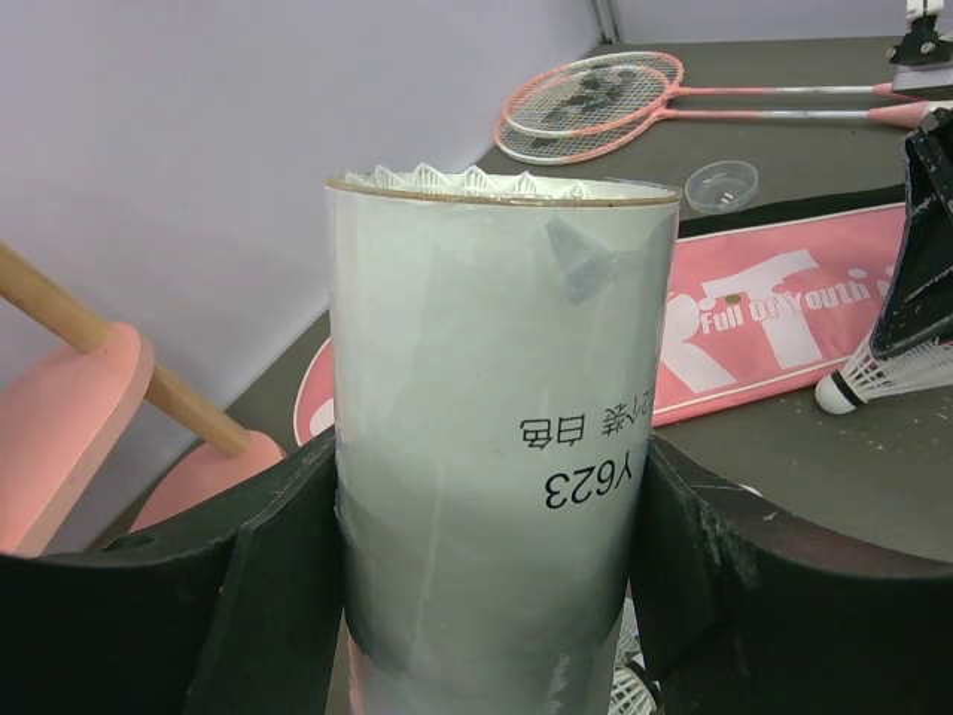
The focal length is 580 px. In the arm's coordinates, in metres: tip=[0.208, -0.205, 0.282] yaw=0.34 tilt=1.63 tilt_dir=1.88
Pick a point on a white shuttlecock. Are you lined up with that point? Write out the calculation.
White shuttlecock: pixel (868, 379)
Spot straight below the gripper: (679, 692)
Gap right in the image: about 0.156 m
Gap up in the image: about 0.153 m
Image right, in the arm's axes = (cos(yaw), sin(yaw)) = (cos(0.34), sin(0.34)) = (0.943, 0.333)
Image up, in the arm's axes = (-sin(yaw), cos(yaw)) = (-0.333, 0.943)
Move = gap right * image right + gap up * image up = 0.156 * (0.943, 0.333) + 0.153 * (-0.333, 0.943) = (0.096, 0.196) m
Target = tip + move = (0.208, -0.205) + (0.096, 0.196) = (0.304, -0.009) m
Distance to move = sqrt(0.096^2 + 0.196^2) = 0.218 m
Lined up (within 0.02 m)? 0.218 >= 0.02, so no
